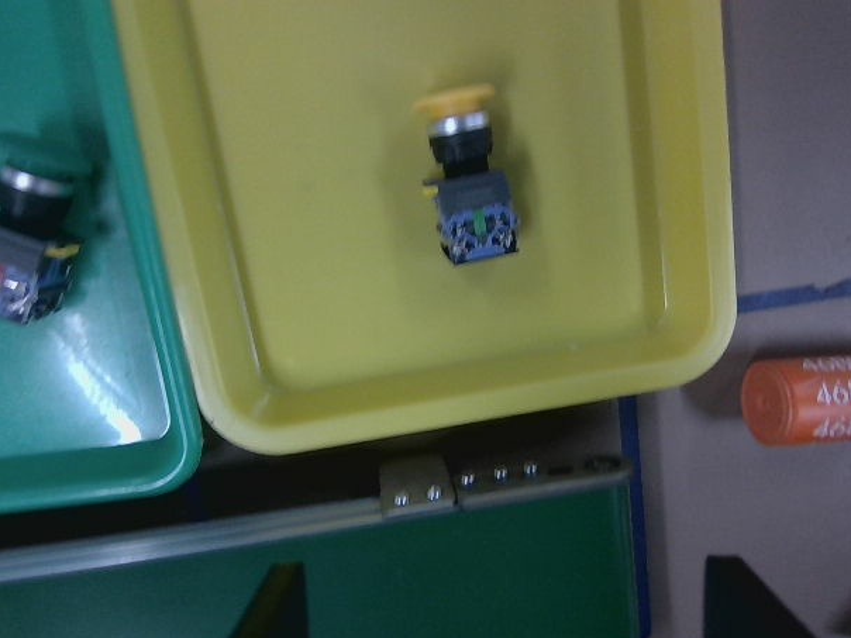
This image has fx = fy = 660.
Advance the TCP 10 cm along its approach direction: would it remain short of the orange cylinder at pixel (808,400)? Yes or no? yes
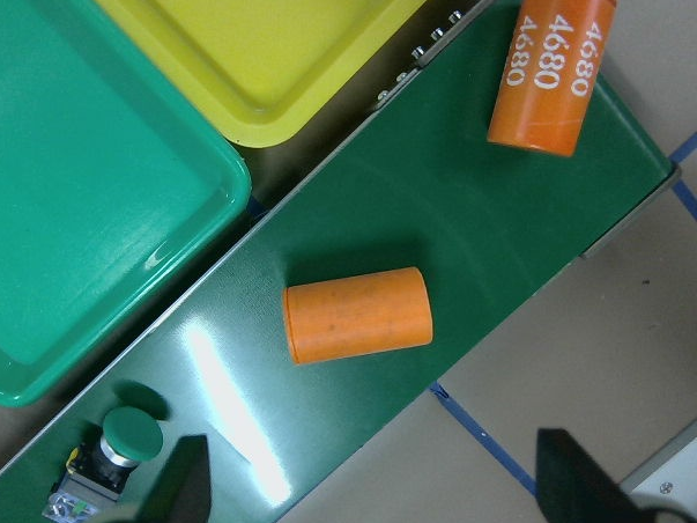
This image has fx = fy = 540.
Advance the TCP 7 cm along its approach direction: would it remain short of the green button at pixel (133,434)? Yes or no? yes
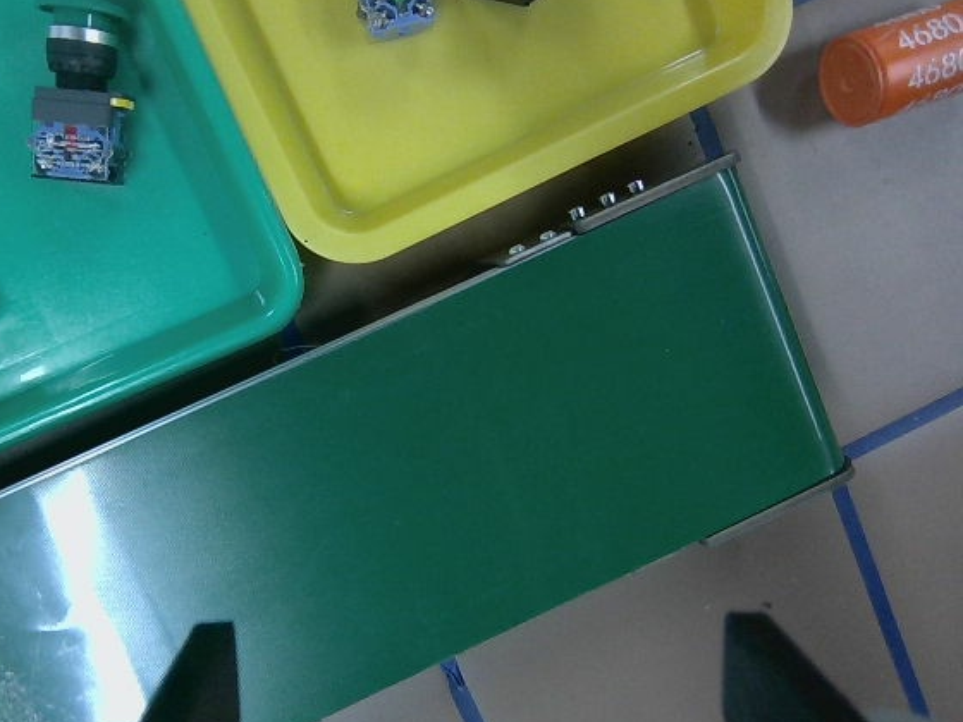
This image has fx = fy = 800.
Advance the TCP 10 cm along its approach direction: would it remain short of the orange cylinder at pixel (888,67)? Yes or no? yes
